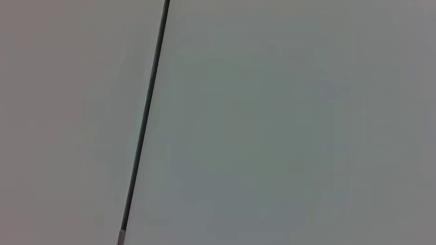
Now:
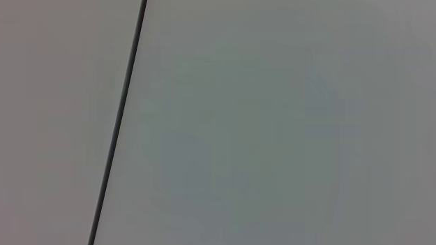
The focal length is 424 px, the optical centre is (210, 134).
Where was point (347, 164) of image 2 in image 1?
[373, 138]
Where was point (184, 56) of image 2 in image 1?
[210, 36]
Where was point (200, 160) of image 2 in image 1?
[228, 137]
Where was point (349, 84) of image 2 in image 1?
[374, 59]
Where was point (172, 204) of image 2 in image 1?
[202, 179]
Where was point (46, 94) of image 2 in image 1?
[80, 76]
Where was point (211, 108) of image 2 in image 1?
[238, 86]
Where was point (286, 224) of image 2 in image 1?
[313, 197]
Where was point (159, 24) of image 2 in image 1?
[185, 5]
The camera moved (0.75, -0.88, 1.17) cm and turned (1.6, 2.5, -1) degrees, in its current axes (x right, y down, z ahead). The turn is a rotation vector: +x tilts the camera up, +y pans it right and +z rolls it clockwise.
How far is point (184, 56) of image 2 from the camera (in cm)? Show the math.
Same point in image 1: (210, 36)
Lens distortion: small
Corrected for the turn = (210, 36) rotated by (-1.6, -2.5, 1) degrees = (193, 48)
Disparity in x = 193 − 184 = 9 px, too small to triangulate
Estimated depth ≈ 34.9 cm
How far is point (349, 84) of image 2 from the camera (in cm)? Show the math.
Same point in image 1: (374, 59)
Lens distortion: small
Corrected for the turn = (374, 59) rotated by (-1.6, -2.5, 1) degrees = (354, 75)
Disparity in y = 75 − 84 = -9 px, too small to triangulate
Estimated depth ≈ 35.0 cm
